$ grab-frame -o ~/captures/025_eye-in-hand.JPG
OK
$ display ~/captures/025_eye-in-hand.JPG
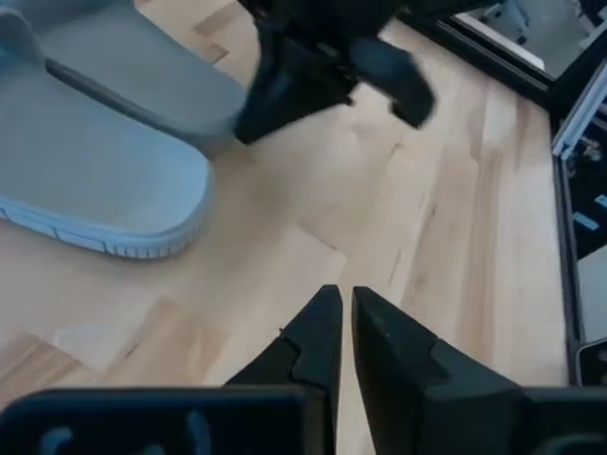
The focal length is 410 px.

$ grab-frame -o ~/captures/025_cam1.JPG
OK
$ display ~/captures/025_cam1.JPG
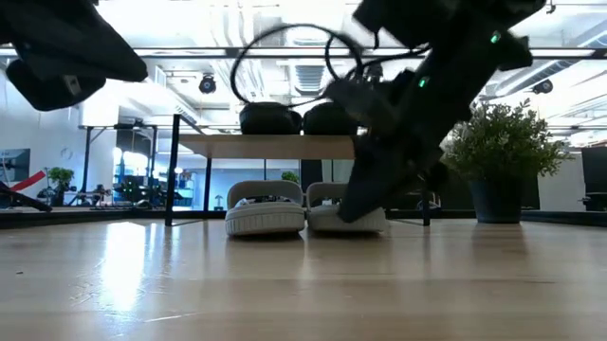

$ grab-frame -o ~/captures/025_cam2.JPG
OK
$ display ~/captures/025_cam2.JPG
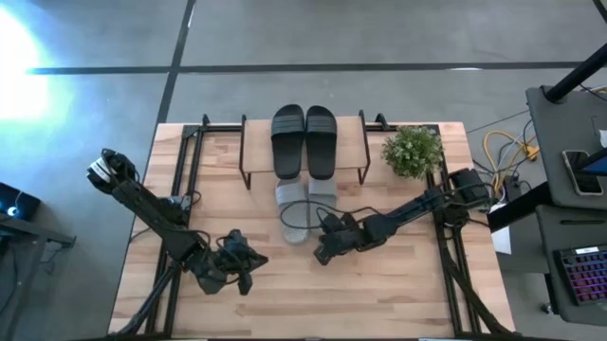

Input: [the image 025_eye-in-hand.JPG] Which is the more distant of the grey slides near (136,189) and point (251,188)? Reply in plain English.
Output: Point (251,188) is further away.
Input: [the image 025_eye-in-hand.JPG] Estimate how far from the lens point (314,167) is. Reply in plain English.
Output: That's 13.7 inches.
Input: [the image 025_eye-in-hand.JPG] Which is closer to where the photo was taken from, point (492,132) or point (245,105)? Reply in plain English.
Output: That would be point (245,105).
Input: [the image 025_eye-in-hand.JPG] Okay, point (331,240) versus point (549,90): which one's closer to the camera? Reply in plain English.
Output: Should be point (331,240).
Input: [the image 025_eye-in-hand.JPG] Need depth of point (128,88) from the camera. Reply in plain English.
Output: I'd estimate 10.8 inches.
